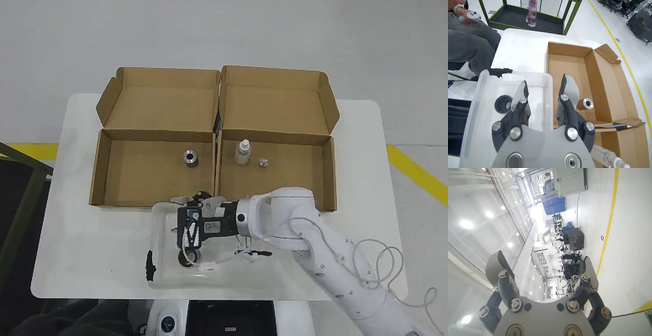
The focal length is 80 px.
Prompt: What's the distance to the metal sleeve at pixel (585, 104) from the camera position?
Response: approximately 256 mm

Prompt: I want to know how far the surface at (520, 149) is from the camera.
Response: approximately 49 mm

Prompt: Determine whether the glossy translucent plastic tub at pixel (534, 74) is positioned at a distance of less than 100 mm from the camera.
Response: nope

Prompt: what is distance of the matt brown cardboard box at pixel (569, 71) to the camera
Response: approximately 357 mm

Prompt: The metal sleeve at pixel (585, 104) is how far from the surface at (520, 149)?
Response: approximately 258 mm

Prompt: Need the farther of the surface at (494, 74) and the surface at (532, 9) from the camera.
Response: the surface at (532, 9)

Prompt: The surface at (573, 117) or the surface at (466, 115), which one's closer?
Response: the surface at (573, 117)

Prompt: Depth to the surface at (538, 64), please.
Response: approximately 354 mm

